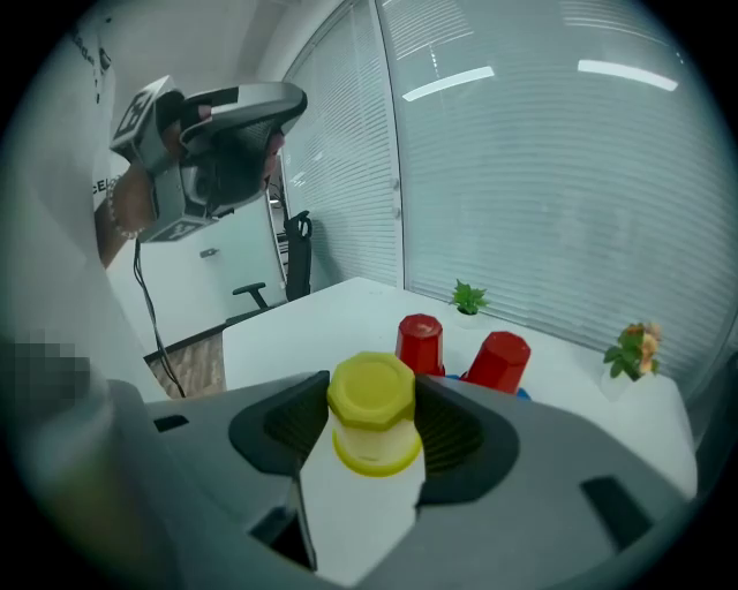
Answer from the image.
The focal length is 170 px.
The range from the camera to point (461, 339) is 36.5 centimetres.
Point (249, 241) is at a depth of 179.7 centimetres.
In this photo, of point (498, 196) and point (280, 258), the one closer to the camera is point (498, 196).
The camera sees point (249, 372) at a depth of 31.8 centimetres.
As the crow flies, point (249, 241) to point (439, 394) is 236.7 centimetres.
